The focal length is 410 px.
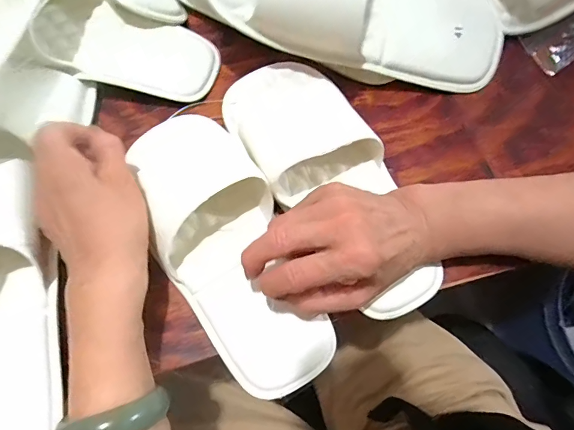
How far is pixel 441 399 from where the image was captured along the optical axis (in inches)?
16.12

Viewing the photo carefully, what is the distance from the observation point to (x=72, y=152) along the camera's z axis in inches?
10.60

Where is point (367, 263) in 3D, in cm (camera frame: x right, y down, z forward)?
(4.7, 2.8, 23.7)

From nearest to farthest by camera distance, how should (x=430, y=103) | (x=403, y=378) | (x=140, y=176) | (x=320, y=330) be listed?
1. (x=320, y=330)
2. (x=140, y=176)
3. (x=430, y=103)
4. (x=403, y=378)

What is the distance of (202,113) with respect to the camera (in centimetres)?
36.4

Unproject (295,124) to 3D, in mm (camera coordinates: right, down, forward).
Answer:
(7, -77, 349)

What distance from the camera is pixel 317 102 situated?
1.150 ft

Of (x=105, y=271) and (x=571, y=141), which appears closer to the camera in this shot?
(x=105, y=271)

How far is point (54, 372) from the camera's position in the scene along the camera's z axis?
28.1 centimetres

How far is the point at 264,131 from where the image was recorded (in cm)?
34.7

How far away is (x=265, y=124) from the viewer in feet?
1.148

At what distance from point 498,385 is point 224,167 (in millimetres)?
384

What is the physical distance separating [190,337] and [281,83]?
0.223 meters

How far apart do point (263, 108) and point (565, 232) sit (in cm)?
24.7

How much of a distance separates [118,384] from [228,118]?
0.221 m

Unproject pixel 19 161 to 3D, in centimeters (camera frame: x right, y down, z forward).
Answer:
(-20.2, -4.0, 30.7)

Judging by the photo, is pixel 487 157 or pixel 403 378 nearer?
pixel 487 157

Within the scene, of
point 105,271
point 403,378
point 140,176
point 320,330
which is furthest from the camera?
point 403,378

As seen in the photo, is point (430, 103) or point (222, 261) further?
point (430, 103)

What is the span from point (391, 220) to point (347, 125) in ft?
0.357

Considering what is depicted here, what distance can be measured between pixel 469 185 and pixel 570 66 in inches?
7.30

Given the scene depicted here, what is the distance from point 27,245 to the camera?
0.273 m

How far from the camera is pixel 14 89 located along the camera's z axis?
1.029 ft
